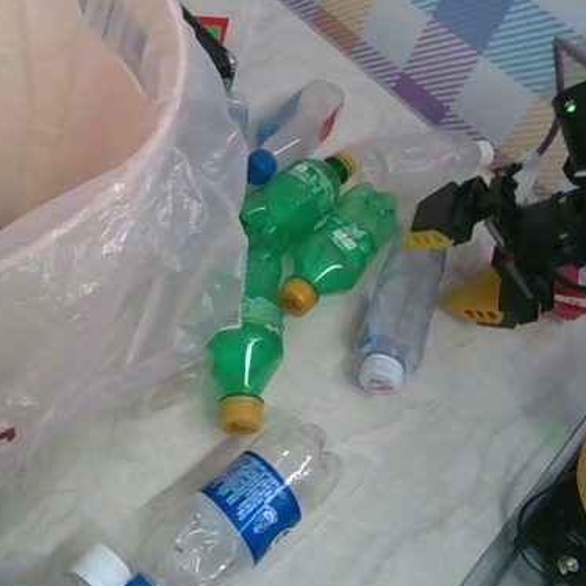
Input: I'd like to know the width of the blue label @ column 242, row 500.
Output: 0.040 m
